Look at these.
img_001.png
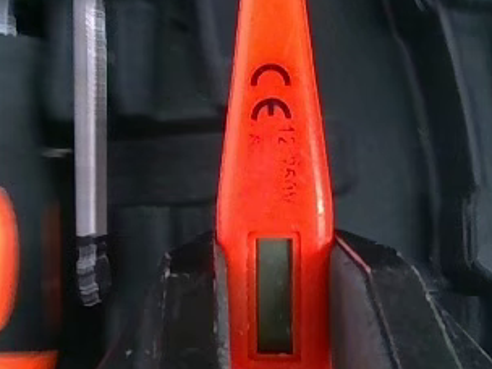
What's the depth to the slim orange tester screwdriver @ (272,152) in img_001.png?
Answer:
3.7 inches
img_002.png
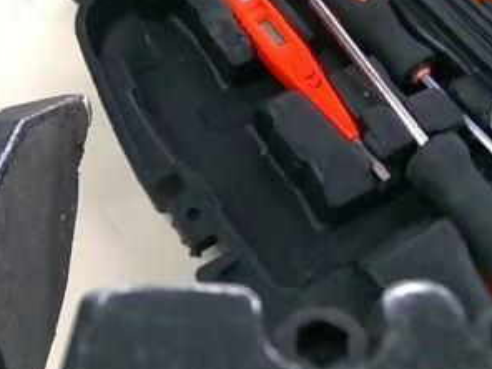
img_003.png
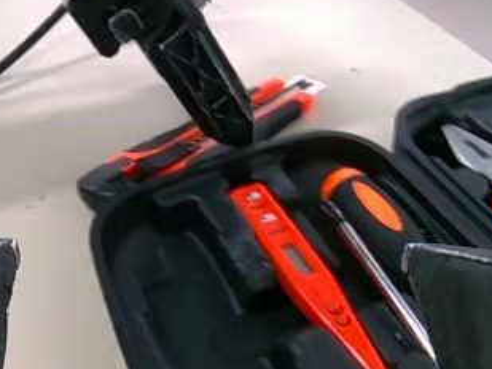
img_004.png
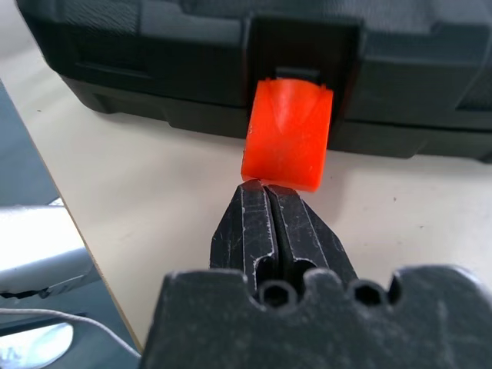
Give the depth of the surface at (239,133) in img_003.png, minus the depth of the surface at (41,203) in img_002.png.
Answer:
8.5 inches
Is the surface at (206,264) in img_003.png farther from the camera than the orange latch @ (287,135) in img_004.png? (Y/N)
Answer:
Y
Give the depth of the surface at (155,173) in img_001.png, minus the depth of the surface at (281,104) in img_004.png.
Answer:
1.7 inches
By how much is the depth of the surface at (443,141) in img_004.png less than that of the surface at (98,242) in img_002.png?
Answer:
5.0 inches
